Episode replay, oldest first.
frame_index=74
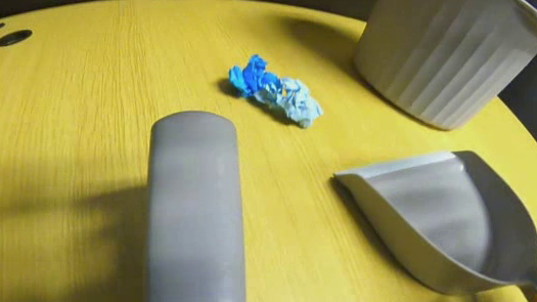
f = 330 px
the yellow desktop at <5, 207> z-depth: 0.160m
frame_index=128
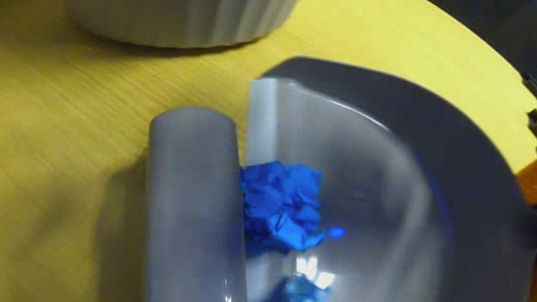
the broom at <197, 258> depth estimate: 0.099m
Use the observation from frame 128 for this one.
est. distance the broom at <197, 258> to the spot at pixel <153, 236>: 0.017m
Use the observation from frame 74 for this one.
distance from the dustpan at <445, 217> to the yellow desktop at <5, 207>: 0.355m
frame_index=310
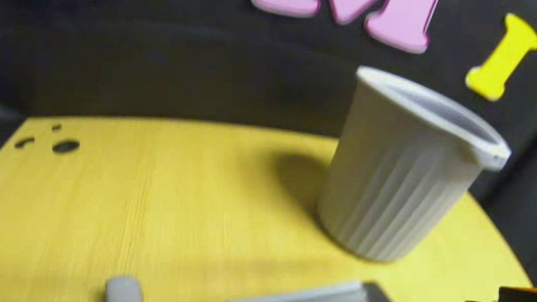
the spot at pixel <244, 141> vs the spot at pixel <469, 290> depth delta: 0.237m
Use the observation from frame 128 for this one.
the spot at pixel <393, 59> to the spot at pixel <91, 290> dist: 0.305m
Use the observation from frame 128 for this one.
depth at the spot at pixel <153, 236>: 0.101m
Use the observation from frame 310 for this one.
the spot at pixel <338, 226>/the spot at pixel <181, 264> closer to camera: the spot at pixel <181, 264>
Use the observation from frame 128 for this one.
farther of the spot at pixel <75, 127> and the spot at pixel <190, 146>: the spot at pixel <75, 127>
